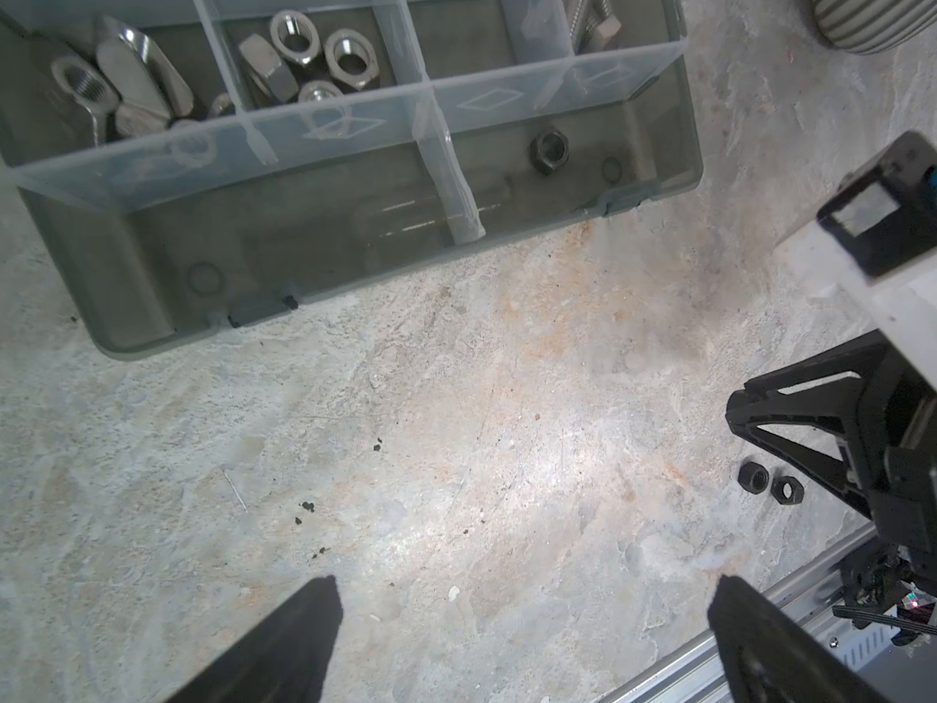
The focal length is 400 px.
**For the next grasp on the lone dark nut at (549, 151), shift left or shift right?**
right

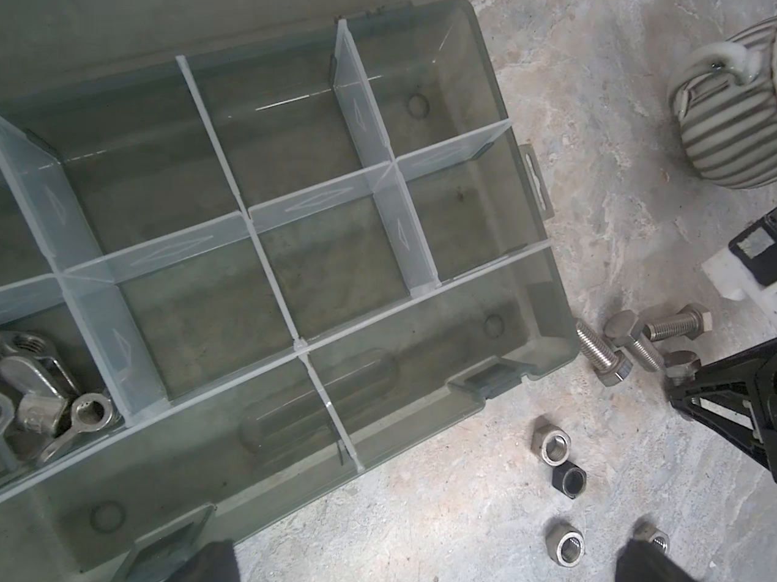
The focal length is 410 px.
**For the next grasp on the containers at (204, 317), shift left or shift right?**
left

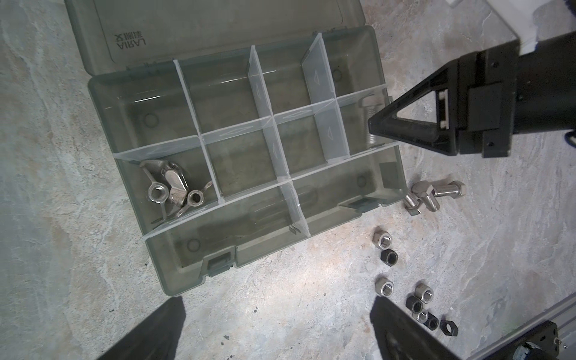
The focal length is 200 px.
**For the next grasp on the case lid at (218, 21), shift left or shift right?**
left

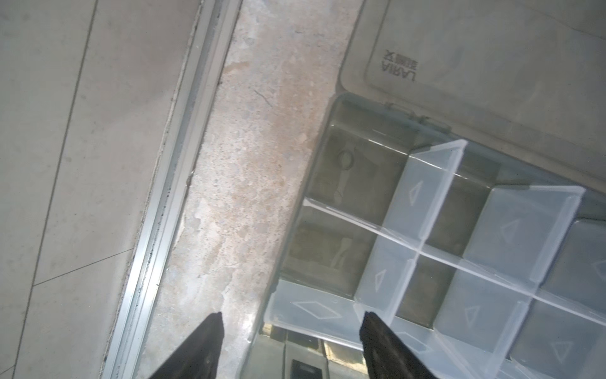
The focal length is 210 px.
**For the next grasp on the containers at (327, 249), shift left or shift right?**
right

